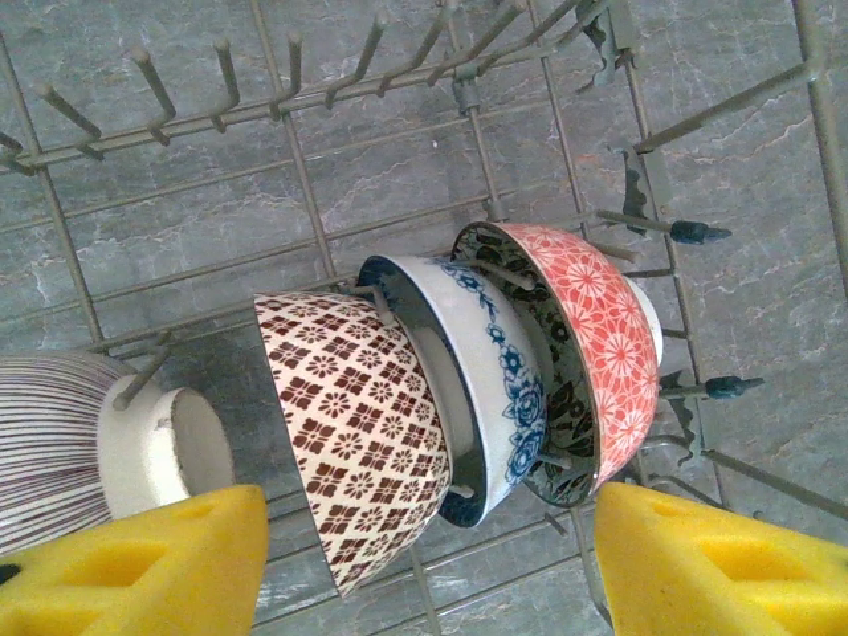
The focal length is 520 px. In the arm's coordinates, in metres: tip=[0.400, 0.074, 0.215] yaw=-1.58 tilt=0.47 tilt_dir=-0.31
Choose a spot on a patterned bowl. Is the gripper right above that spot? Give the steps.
Patterned bowl: pixel (366, 436)
Where the gripper would land: (399, 429)
Error right in the picture: about -0.010 m
Error up in the picture: about 0.000 m
Picture right, in the arm's axes = (cos(yaw), sin(yaw)) = (cos(-1.58), sin(-1.58)) = (-0.009, -1.000)
Picture up, in the arm's axes = (-sin(yaw), cos(yaw)) = (1.000, -0.009)
Move = error right * picture right + error up * picture up = -0.010 * (-0.009, -1.000) + 0.000 * (1.000, -0.009) = (0.000, 0.010) m
New position = tip + move = (0.400, 0.074) + (0.000, 0.010) = (0.400, 0.084) m
Length of the move = sqrt(0.000^2 + 0.010^2) = 0.010 m
Lined up (within 0.02 m)? 0.010 < 0.02, so yes
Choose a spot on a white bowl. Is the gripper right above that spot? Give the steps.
White bowl: pixel (433, 294)
Where the gripper would land: (399, 429)
Error right in the picture: about 0.013 m
Error up in the picture: about 0.042 m
Picture right, in the arm's axes = (cos(yaw), sin(yaw)) = (cos(-1.58), sin(-1.58)) = (-0.009, -1.000)
Picture up, in the arm's axes = (-sin(yaw), cos(yaw)) = (1.000, -0.009)
Move = error right * picture right + error up * picture up = 0.013 * (-0.009, -1.000) + 0.042 * (1.000, -0.009) = (0.042, -0.013) m
New position = tip + move = (0.400, 0.074) + (0.042, -0.013) = (0.442, 0.061) m
Length of the move = sqrt(0.042^2 + (-0.013)^2) = 0.044 m
Lined up (within 0.02 m)? 0.044 >= 0.02, so no
